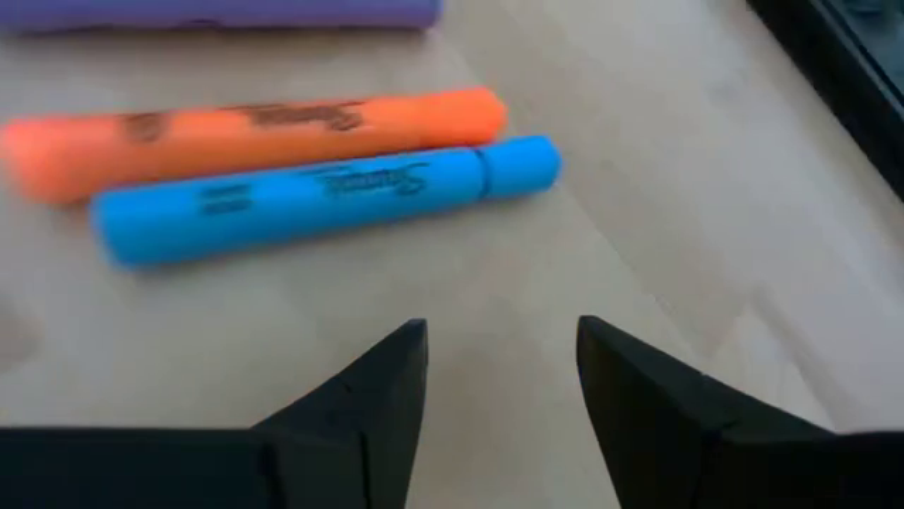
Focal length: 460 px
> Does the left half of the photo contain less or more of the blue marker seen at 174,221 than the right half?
More.
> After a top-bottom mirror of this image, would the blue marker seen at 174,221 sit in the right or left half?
Left.
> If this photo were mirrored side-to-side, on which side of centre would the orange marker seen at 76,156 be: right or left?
Right.
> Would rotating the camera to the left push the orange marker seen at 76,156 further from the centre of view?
No.
